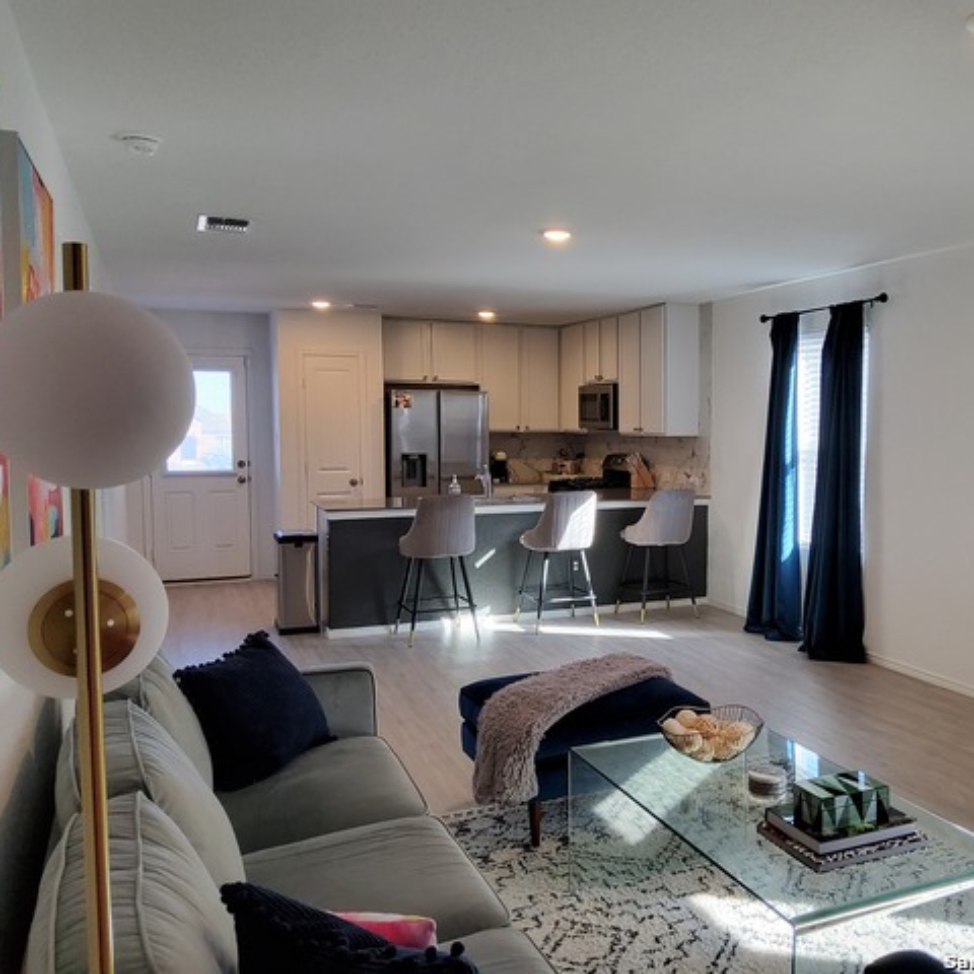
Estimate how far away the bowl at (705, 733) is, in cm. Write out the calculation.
Endpoints: (661, 731), (762, 727)
True size ≈ 31.9 cm
Size in the image = sqrt((762 - 661)^2 + (731 - 727)^2) = 101 px
Focal length ≈ 980 px
Depth = focal length * true size / size in the image = 980 * 31.9 / 101 = 309.5 cm
